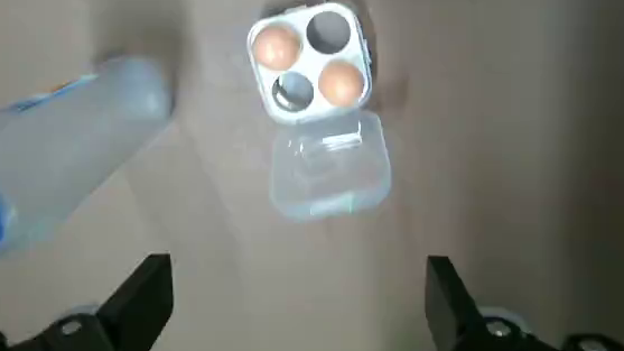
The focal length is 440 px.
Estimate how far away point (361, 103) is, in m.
0.418
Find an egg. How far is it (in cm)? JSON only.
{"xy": [341, 82], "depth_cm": 39.3}
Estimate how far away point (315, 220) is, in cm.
49.7
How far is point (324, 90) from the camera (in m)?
0.404
